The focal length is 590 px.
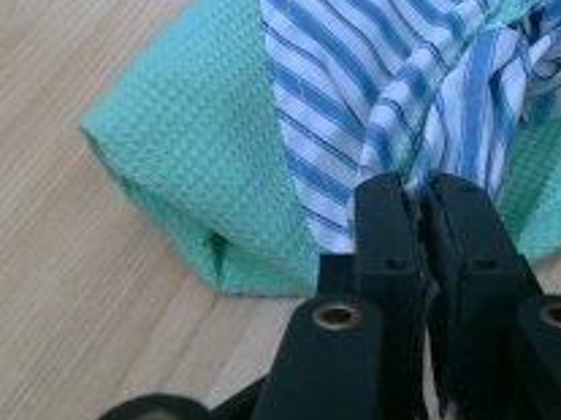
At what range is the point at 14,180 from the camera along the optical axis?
7.35 inches

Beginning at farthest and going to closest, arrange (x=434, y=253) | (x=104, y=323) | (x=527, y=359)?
(x=104, y=323) → (x=434, y=253) → (x=527, y=359)

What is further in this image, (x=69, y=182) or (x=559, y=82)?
(x=69, y=182)

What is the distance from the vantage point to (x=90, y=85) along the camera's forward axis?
7.60 inches

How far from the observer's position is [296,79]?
0.130 m

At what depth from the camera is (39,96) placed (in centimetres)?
19.7

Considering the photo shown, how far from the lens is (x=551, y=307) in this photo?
68 millimetres

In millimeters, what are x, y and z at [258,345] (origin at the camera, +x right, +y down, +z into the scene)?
(-5, 33, 147)

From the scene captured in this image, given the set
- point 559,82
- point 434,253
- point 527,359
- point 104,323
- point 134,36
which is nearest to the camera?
point 527,359

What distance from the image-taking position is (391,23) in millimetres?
145

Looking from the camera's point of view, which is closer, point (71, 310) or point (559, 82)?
point (559, 82)

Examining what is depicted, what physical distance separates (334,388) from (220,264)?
96mm

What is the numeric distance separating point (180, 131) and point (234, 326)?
1.98 inches

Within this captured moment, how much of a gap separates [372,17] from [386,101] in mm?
28

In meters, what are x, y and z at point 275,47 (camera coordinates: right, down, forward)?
(-0.001, -0.038, 0.137)

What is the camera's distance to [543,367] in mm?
60

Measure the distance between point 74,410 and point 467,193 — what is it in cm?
11.5

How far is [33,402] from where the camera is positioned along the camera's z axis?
6.26 inches

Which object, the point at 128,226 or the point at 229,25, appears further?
the point at 128,226

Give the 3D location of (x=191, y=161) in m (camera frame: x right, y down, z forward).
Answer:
(-0.020, -0.011, 0.138)

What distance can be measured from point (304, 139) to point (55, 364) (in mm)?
91

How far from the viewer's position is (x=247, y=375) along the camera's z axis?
0.146 meters

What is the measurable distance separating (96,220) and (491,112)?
115 mm
